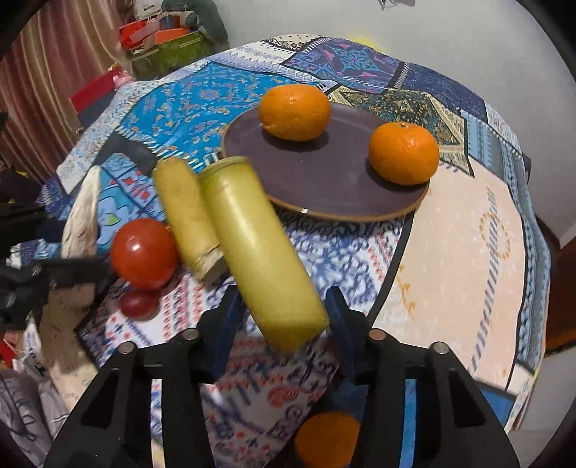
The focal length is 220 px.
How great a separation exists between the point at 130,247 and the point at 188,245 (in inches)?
1.51

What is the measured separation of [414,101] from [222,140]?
1.006ft

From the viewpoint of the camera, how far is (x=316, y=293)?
109 mm

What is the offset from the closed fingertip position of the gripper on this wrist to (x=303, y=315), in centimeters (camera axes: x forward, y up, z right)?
(-3.0, 0.1, 0.9)

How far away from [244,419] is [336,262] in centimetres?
11.5

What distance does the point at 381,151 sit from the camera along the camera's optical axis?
15.6cm

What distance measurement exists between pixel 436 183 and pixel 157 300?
0.268 metres

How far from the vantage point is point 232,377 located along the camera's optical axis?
0.355 ft

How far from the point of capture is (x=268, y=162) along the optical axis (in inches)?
7.31

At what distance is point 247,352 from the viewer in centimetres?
11.7

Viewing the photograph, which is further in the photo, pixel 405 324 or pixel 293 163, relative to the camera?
pixel 293 163

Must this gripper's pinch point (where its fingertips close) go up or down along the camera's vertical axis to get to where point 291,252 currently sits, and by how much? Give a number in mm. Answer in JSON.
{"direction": "up", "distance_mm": 30}

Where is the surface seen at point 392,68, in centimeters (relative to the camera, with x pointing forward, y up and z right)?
(34.1, 38.1, 24.9)

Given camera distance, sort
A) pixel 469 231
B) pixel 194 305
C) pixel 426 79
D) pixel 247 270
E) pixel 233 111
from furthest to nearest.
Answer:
pixel 426 79, pixel 233 111, pixel 469 231, pixel 194 305, pixel 247 270

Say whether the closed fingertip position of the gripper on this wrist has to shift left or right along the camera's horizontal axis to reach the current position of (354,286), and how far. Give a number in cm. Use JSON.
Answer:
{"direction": "right", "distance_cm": 4.6}

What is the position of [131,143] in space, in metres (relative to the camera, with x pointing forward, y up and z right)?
(0.225, 0.125, -0.197)

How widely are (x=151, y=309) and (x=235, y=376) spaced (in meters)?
0.069

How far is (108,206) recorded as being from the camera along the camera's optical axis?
172mm

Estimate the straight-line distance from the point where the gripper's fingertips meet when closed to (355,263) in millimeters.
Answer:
55

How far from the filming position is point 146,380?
0.199 ft

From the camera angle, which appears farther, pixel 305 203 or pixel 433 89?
pixel 433 89

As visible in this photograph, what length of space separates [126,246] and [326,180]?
15.6 cm

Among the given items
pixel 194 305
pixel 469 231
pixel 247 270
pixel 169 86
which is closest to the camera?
pixel 247 270

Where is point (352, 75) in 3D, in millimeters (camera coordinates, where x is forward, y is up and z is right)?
(334, 320, 139)

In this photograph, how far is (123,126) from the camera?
0.239m

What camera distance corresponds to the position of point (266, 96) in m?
0.177

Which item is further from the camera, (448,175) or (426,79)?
(426,79)
